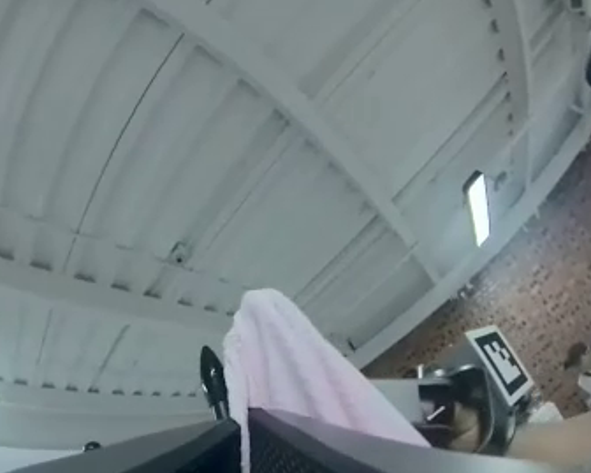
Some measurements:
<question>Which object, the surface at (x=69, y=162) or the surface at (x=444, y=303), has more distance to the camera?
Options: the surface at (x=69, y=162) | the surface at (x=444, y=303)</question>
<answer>the surface at (x=444, y=303)</answer>
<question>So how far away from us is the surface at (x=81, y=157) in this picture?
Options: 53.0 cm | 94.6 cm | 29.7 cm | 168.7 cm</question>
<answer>94.6 cm</answer>
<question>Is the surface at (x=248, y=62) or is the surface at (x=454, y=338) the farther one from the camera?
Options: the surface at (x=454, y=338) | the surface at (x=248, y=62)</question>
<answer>the surface at (x=454, y=338)</answer>
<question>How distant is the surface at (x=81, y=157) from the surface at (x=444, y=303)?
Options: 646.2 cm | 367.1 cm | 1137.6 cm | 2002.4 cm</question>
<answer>367.1 cm</answer>
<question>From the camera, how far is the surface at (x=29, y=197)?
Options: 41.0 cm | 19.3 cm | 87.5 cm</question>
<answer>87.5 cm</answer>
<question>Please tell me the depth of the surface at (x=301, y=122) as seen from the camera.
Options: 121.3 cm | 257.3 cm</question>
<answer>121.3 cm</answer>
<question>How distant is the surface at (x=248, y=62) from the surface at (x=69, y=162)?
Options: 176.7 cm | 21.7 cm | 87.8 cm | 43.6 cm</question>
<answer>87.8 cm</answer>
